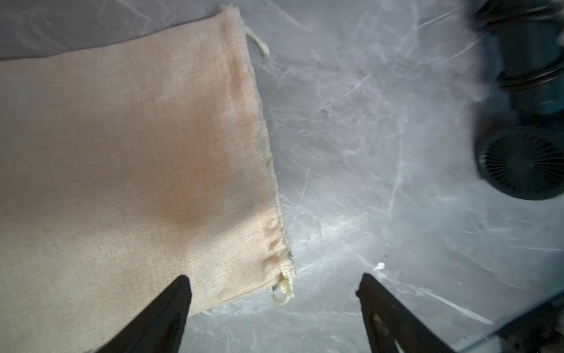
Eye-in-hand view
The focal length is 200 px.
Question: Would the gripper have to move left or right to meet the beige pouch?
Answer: Left.

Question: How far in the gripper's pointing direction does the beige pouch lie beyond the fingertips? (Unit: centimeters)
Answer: 7.5 cm.

